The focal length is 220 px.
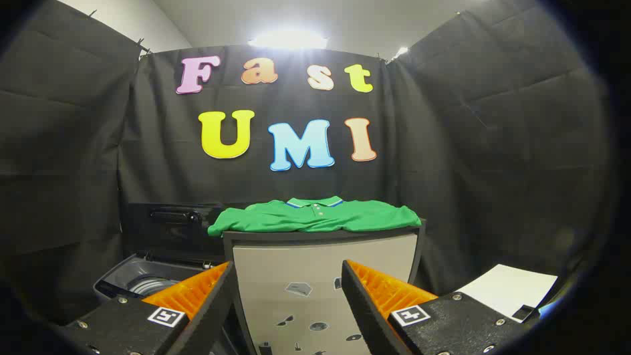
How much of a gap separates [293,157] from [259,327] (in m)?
0.999

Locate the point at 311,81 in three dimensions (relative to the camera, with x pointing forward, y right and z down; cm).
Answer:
(130.7, -1.7, -72.1)

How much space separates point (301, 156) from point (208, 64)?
95.9cm

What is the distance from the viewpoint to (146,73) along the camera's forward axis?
0.957 m

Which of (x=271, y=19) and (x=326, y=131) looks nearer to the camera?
(x=326, y=131)

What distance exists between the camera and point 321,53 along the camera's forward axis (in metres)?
1.378

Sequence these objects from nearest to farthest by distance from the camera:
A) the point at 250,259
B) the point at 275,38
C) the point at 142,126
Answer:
the point at 250,259
the point at 142,126
the point at 275,38

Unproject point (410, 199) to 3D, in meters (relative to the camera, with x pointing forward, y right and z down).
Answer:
(1.164, 0.541, 0.144)

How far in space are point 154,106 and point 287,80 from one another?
86.1cm

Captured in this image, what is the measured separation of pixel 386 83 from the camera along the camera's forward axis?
1368 mm

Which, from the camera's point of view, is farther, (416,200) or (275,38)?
(275,38)

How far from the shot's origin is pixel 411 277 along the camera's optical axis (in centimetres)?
37.7

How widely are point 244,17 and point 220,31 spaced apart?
459 mm

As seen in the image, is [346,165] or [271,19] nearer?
[346,165]

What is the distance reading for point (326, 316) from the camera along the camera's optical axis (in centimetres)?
37.6

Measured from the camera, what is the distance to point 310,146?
4.047 ft

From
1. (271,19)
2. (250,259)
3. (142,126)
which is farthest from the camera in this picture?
(271,19)

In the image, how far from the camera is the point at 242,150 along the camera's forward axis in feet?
3.853

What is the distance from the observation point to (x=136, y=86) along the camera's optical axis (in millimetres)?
907

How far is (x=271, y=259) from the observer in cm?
35.7

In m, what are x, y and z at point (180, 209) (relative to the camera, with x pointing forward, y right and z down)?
(0.573, -0.409, 0.116)

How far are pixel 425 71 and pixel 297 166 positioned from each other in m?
1.028

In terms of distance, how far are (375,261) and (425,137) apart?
972 mm
